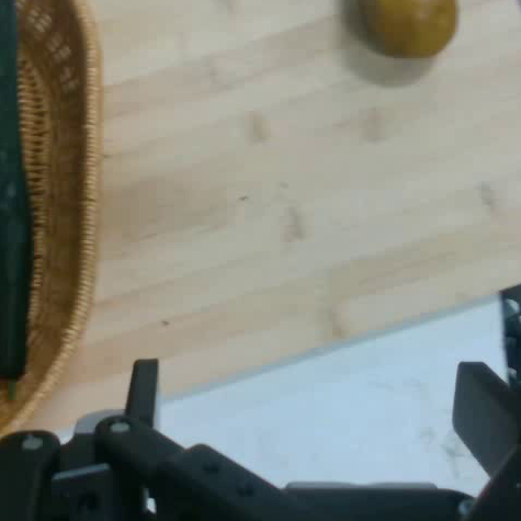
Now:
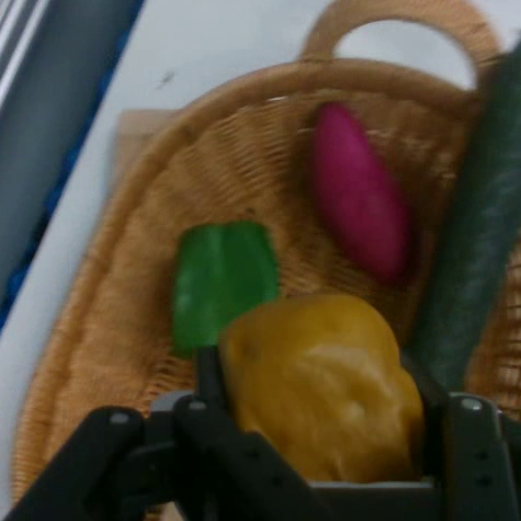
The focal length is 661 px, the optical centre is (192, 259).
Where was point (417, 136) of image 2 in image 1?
out of view
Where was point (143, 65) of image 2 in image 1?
out of view
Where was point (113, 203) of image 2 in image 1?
out of view
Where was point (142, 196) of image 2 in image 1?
out of view
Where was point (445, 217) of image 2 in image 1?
out of view
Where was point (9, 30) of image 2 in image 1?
out of view
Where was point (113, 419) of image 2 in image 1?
on the gripper
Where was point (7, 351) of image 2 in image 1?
out of view
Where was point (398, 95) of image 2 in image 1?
out of view
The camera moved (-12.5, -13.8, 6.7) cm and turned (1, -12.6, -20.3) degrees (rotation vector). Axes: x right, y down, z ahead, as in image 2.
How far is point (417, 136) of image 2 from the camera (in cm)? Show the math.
Match in image 1: out of view, so can't triangulate
Depth by eye ≈ 39.3 cm
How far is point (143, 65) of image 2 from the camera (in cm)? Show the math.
Match in image 1: out of view, so can't triangulate
Depth by eye ≈ 48.7 cm
